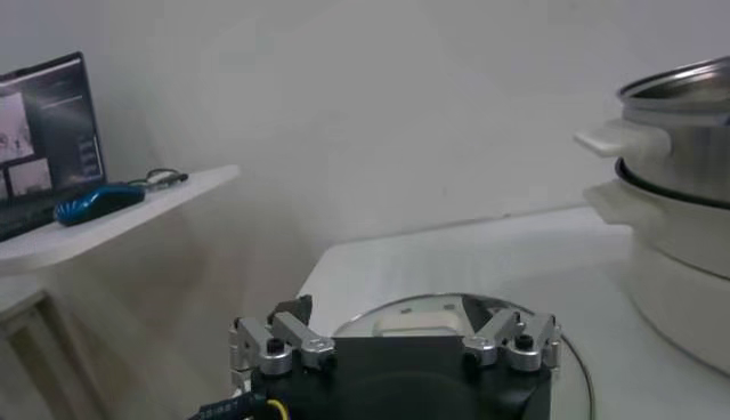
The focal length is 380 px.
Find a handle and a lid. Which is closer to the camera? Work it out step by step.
Handle: pixel (624, 139), depth: about 29.2 cm
Lid: pixel (424, 318), depth: about 34.1 cm
Comparison: 29.2 < 34.1
Closer: handle
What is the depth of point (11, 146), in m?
0.711
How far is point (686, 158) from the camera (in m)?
0.262
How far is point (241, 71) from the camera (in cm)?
68.8
